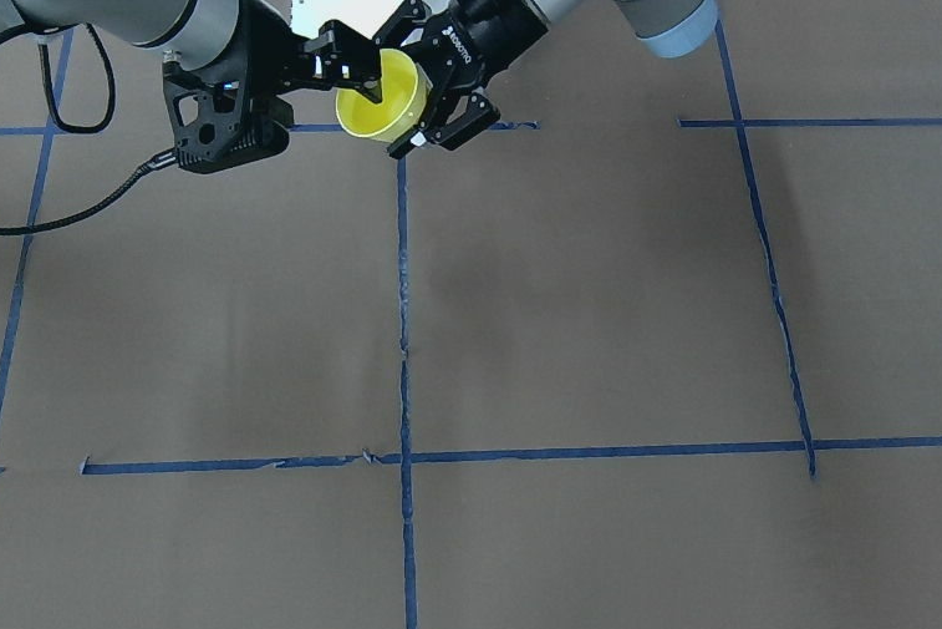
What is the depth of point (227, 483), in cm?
81.7
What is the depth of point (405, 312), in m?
0.900
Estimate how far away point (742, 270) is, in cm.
94.1
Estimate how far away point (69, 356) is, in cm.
86.2
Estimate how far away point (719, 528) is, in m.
0.820
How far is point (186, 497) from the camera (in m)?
0.812
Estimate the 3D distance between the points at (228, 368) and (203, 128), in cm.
32.2
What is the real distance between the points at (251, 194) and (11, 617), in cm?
48.2
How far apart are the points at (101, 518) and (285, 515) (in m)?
0.169
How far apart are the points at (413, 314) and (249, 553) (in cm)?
28.9
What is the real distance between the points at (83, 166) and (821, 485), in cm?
85.4
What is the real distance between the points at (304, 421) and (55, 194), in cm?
38.3
